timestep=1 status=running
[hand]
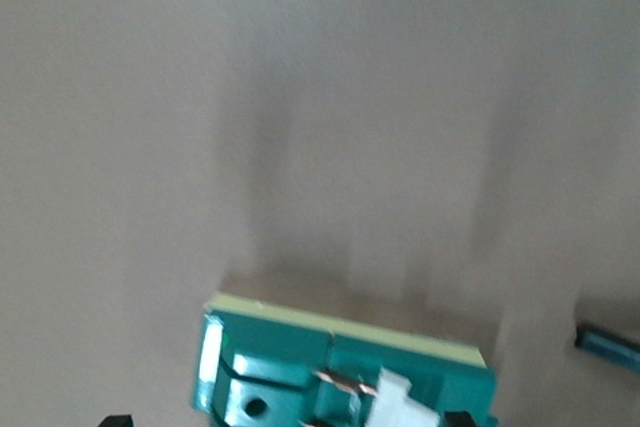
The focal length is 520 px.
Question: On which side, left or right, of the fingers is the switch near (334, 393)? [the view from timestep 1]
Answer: Right!

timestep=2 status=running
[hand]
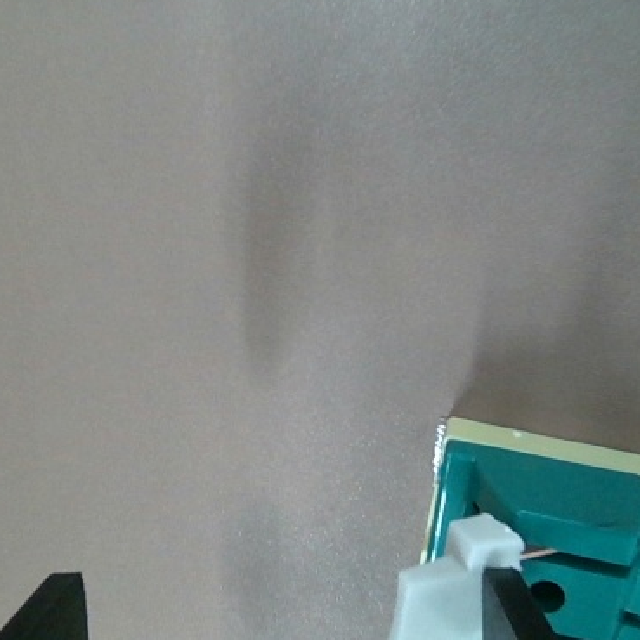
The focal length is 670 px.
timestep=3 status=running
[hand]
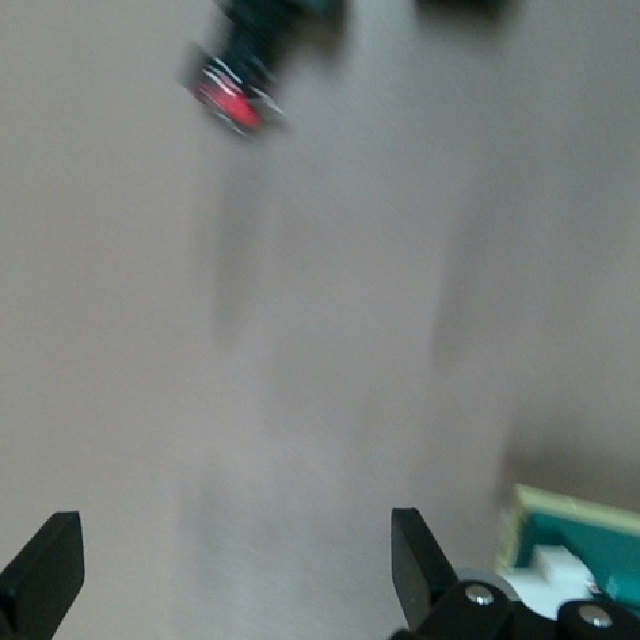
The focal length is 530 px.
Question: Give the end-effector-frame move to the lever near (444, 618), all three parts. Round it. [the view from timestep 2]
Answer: 4 centimeters to the right, 0 centimeters down and 1 centimeter back to get there.

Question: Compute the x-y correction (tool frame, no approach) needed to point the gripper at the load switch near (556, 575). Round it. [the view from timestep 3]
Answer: Translate 11 centimeters to the right and 2 centimeters down.

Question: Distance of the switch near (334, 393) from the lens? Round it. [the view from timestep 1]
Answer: Looks like 20 centimeters.

